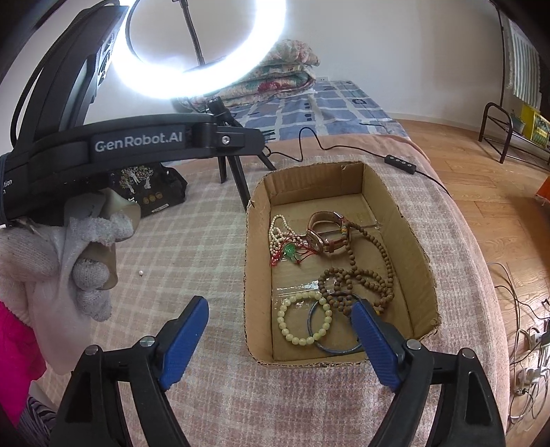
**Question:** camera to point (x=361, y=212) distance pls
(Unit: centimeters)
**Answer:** About 30.1 cm.

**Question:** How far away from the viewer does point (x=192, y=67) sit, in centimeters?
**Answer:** Point (x=192, y=67) sits about 23.5 cm away.

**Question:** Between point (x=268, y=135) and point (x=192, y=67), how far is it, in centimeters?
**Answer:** They're about 39.9 cm apart.

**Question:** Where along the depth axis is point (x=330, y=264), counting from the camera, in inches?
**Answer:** 10.0 in or so.

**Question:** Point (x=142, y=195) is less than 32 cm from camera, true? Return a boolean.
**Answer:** false

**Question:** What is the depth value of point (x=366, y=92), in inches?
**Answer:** Its depth is about 49.7 in.

